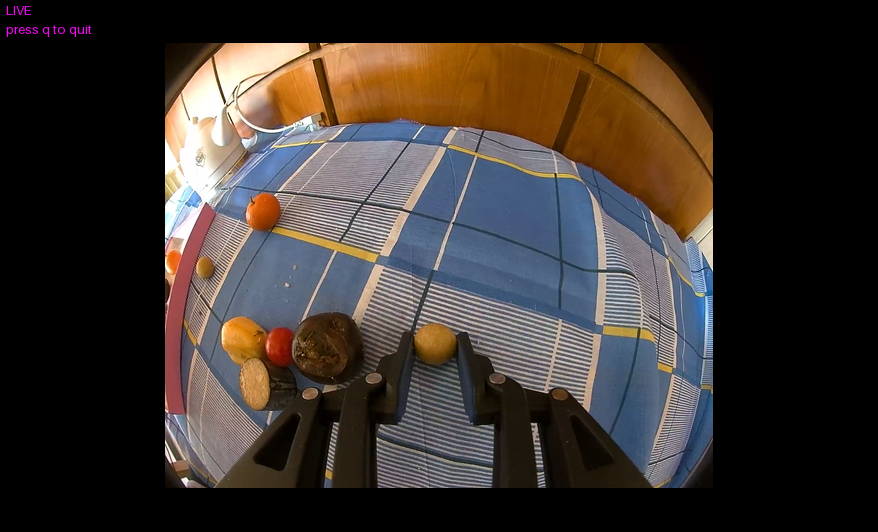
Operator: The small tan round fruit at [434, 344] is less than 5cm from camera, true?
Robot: no
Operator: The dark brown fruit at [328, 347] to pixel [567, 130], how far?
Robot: 36cm
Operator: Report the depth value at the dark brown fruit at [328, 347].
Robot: 10cm
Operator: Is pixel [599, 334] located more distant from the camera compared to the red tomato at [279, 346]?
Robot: yes
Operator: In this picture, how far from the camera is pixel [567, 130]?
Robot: 19cm
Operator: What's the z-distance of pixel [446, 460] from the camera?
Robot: 9cm
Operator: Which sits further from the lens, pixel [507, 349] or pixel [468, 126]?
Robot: pixel [468, 126]
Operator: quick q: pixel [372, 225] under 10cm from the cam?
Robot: no
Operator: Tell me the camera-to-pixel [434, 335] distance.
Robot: 11cm
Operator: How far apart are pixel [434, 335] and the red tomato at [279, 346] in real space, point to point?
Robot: 10cm
